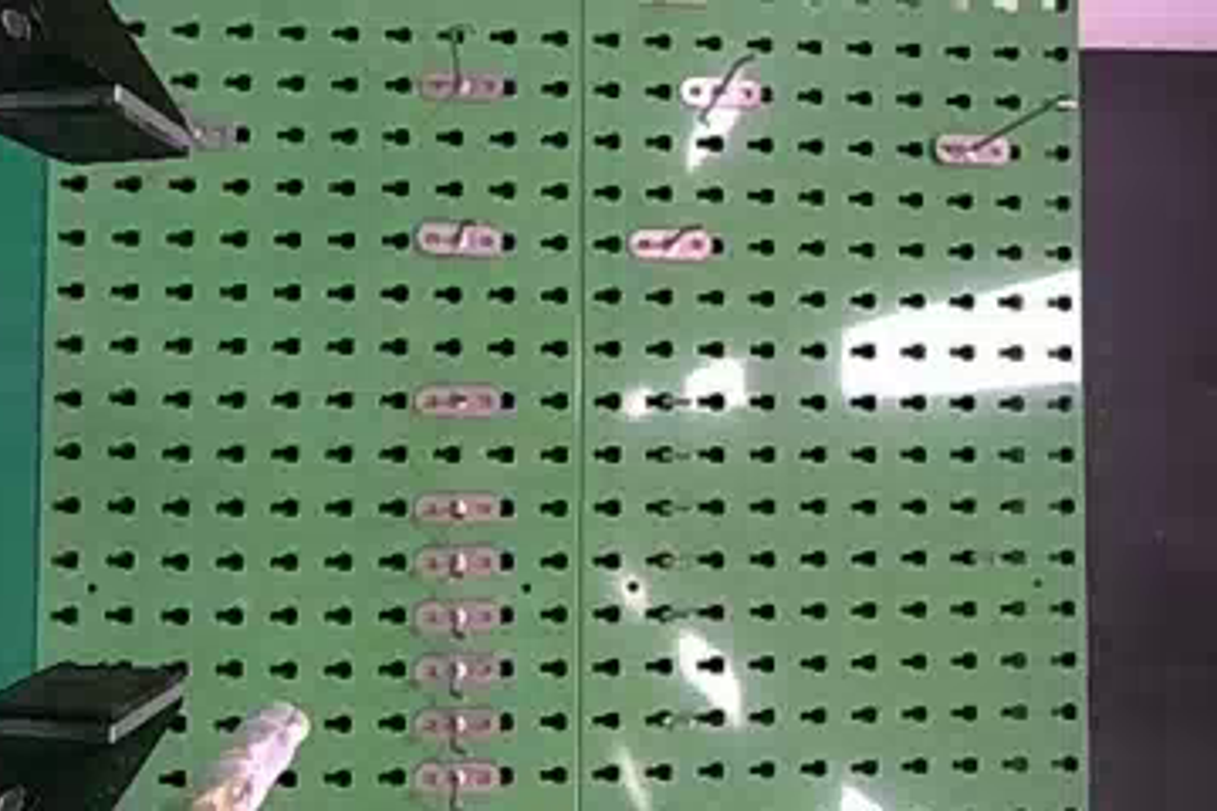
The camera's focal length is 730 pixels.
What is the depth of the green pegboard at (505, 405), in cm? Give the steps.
True span ≈ 99.2 cm
Edges: (49, 405), (1076, 405)
Span in the image = 1076 - 49 = 1027 px
Distance from the camera = focal length · true span / span in the image = 730 · 99.2 / 1027 = 70.5 cm
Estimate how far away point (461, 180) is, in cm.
69.2
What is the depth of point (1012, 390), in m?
0.711
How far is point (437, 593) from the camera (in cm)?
68.0
